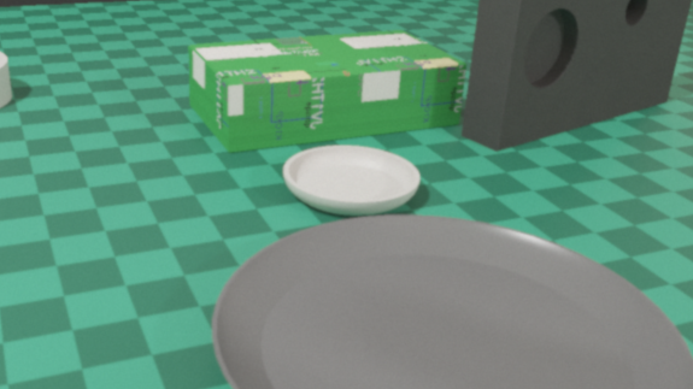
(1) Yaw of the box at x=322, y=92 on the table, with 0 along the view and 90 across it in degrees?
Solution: 63
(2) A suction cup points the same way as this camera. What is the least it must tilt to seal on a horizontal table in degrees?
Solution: 64
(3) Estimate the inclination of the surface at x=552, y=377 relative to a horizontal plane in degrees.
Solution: 0
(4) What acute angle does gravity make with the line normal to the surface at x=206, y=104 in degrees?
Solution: 90
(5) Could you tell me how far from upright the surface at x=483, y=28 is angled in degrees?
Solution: 0
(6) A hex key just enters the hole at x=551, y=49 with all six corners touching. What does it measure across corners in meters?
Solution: 0.037
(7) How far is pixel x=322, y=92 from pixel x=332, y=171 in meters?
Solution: 0.043
